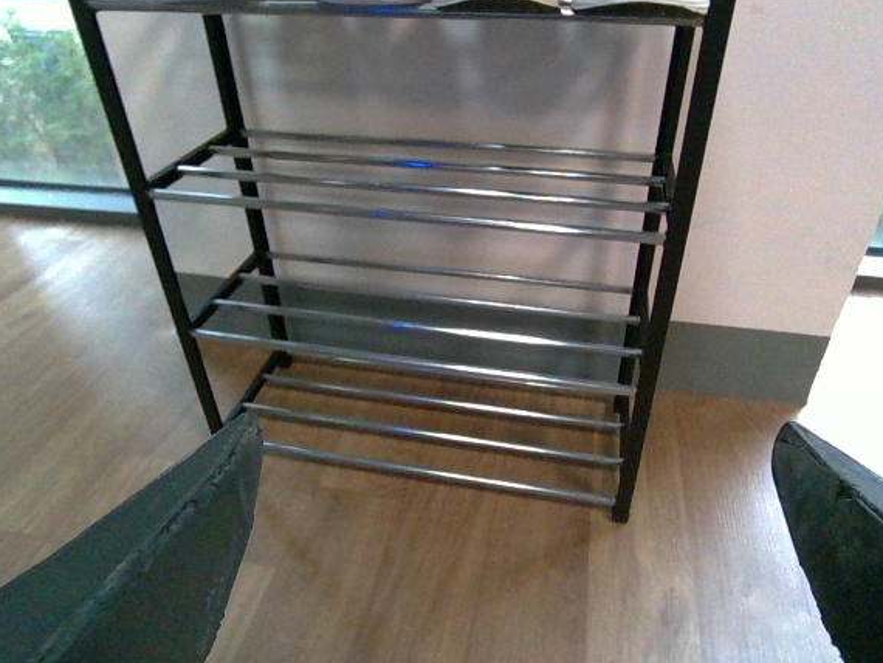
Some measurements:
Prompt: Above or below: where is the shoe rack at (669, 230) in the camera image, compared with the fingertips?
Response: above

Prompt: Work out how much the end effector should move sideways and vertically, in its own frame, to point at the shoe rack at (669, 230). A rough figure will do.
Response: right 6 inches; down 5 inches

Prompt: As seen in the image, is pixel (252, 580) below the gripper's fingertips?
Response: yes

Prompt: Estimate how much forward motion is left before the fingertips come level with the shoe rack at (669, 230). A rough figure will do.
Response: 15 inches

